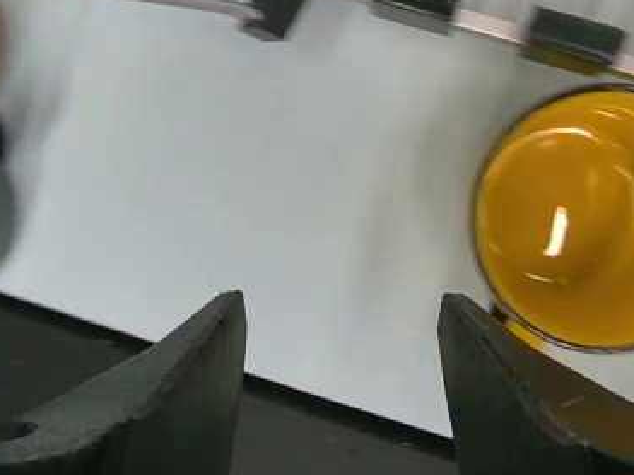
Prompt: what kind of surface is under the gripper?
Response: a smooth, pale flat surface

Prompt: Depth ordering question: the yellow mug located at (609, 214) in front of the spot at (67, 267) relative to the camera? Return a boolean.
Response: True

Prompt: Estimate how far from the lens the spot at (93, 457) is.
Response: 66 mm

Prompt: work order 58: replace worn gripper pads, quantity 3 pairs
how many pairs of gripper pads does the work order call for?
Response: it calls for 3 pairs of gripper pads.

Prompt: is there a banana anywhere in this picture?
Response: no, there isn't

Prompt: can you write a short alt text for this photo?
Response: a dark two-fingered gripper hovers over a pale surface with a shiny yellow-orange round vessel on the right.

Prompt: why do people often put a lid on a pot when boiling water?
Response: a lid traps the heat, so the water boils faster.

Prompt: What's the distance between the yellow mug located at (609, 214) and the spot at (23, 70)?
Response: 282 mm

